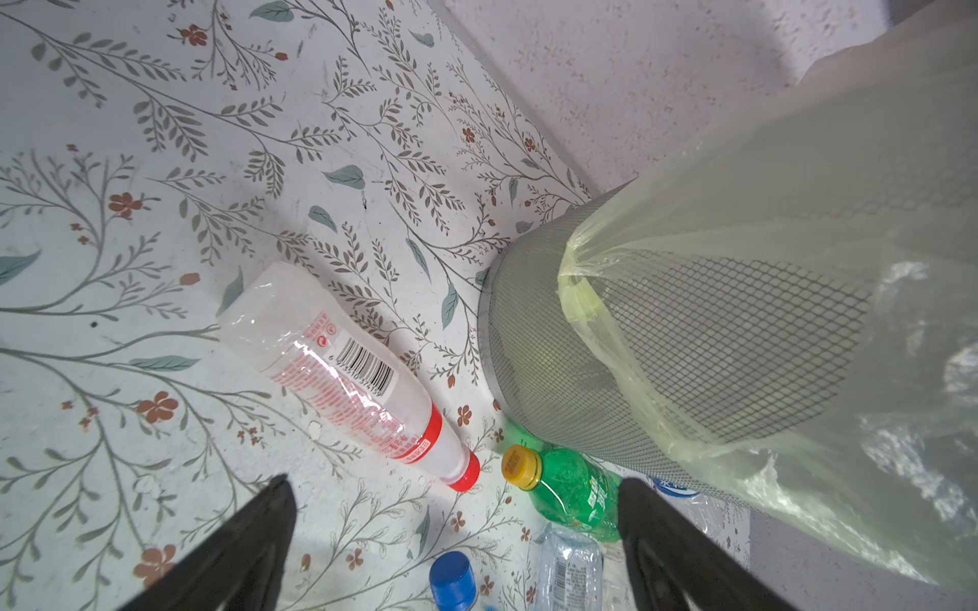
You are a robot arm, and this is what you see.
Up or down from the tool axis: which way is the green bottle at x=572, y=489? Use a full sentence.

In the gripper's frame, the vertical direction toward the green bottle at x=572, y=489 is down.

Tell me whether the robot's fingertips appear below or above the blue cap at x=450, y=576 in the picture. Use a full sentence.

The robot's fingertips appear above the blue cap at x=450, y=576 in the picture.

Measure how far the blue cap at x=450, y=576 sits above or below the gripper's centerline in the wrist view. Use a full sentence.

Aligning the fingers with the blue cap at x=450, y=576, as seen in the wrist camera, takes a vertical move of 16.9 centimeters down.

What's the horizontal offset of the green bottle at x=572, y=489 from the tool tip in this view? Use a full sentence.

The side offset from the fingertips to the green bottle at x=572, y=489 works out to 9.1 centimeters to the right.

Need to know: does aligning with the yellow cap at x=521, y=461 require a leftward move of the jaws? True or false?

False.

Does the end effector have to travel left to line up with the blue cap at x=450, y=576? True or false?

True.

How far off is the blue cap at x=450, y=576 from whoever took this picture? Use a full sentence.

Looking through the camera, the blue cap at x=450, y=576 is about 23.0 centimeters away.

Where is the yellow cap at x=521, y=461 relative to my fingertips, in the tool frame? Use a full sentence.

The fingertips will meet the yellow cap at x=521, y=461 after a gripper-frame move of 4.6 centimeters to the right, 14.7 centimeters down and 13.2 centimeters forward.

